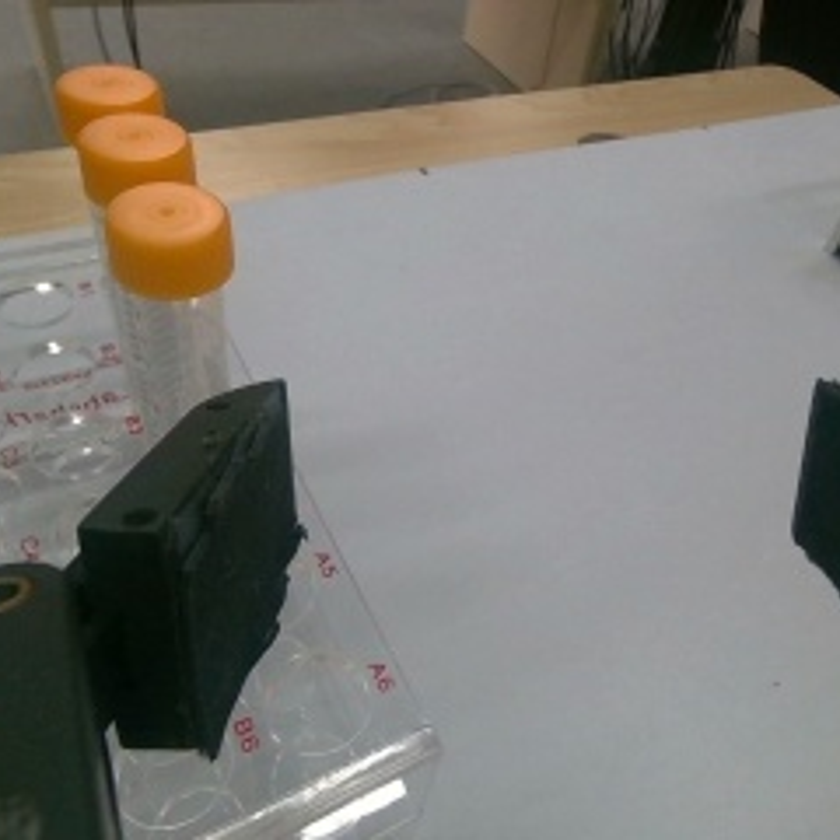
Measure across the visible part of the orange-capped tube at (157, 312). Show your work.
Physical size ≈ 2.0 cm
Edges: (118, 316), (222, 306)
Size in pixels = sqrt((222 - 118)^2 + (316 - 306)^2) = 104 px
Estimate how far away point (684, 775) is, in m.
0.201
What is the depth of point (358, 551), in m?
0.231
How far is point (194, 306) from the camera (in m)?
0.141
